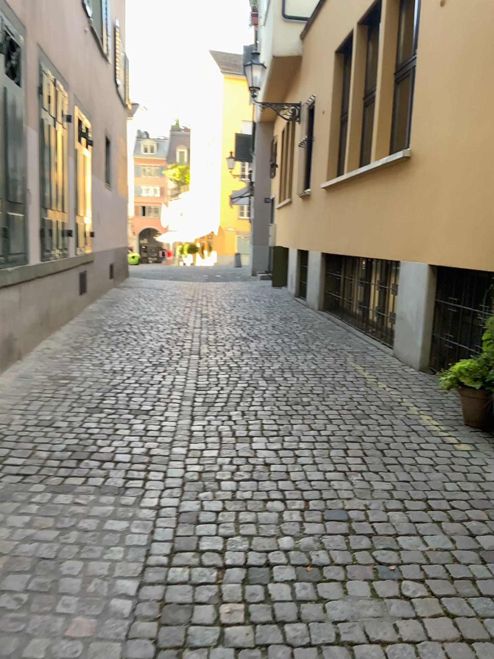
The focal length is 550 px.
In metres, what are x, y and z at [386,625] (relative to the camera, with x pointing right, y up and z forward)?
(0.46, -1.00, 1.82)

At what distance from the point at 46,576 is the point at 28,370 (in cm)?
297

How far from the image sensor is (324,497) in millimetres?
2705

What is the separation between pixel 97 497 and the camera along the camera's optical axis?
264 centimetres

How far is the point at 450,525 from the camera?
8.01ft

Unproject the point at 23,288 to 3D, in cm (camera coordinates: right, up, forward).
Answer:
(-202, 31, 500)

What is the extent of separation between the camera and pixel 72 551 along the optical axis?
2188mm

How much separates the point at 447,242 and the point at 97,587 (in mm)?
3930

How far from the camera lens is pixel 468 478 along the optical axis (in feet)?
9.53

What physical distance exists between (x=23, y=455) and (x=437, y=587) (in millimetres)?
2220

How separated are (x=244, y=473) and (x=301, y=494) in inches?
14.6

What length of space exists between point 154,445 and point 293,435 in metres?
0.88

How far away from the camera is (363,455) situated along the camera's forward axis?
3209 millimetres

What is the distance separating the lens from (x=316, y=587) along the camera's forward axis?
201 cm

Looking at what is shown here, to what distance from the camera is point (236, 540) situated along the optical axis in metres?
2.31

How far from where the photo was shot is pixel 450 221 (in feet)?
15.5

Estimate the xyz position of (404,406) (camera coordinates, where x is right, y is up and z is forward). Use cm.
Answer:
(118, -63, 411)

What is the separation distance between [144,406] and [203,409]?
435mm
